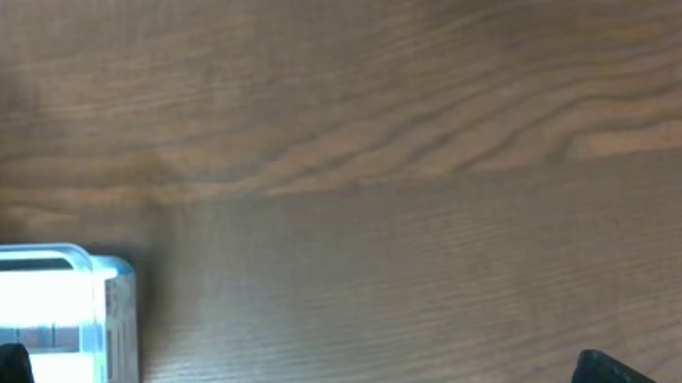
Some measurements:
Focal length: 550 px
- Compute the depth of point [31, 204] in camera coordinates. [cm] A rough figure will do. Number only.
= 40
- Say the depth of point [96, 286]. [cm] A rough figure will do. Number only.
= 33
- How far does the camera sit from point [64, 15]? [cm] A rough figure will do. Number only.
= 42
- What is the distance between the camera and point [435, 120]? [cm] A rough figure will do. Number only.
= 40
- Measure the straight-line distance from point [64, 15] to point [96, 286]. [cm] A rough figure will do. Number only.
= 23
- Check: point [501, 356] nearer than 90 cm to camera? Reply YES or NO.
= YES.
